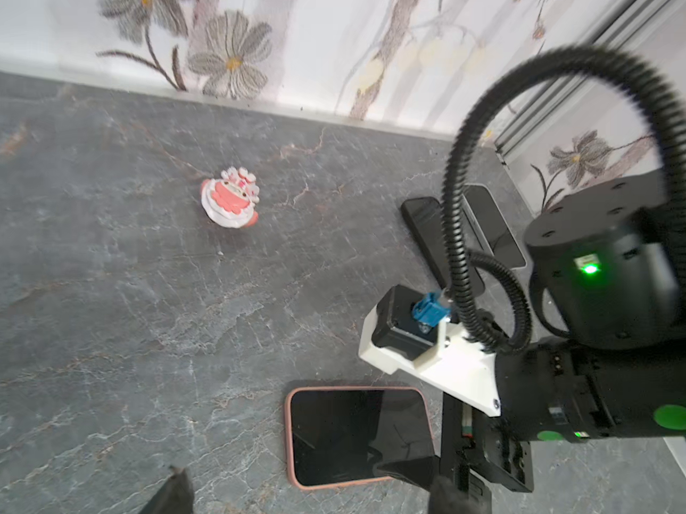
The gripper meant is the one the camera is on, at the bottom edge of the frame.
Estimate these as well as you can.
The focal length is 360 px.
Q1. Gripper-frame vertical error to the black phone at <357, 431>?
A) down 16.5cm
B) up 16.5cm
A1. A

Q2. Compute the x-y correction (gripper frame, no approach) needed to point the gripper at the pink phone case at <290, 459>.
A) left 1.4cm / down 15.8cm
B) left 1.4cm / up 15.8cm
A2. A

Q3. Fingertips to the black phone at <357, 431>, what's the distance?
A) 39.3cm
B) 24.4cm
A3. B

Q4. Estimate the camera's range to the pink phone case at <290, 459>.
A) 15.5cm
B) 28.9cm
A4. B

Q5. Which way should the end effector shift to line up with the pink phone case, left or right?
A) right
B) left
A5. B

